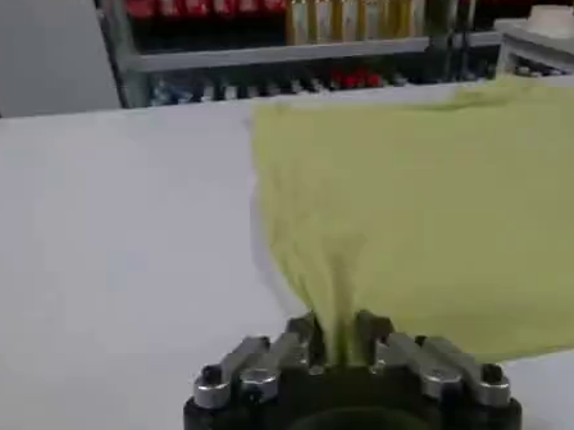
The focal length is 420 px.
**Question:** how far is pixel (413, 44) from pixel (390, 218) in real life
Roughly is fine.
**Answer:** 113 centimetres.

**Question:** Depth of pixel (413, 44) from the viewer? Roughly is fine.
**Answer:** 128 centimetres.

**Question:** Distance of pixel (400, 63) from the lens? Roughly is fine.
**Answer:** 148 centimetres.

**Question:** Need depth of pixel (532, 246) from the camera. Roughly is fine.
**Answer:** 29 centimetres.

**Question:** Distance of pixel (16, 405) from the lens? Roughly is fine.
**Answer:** 22 centimetres.

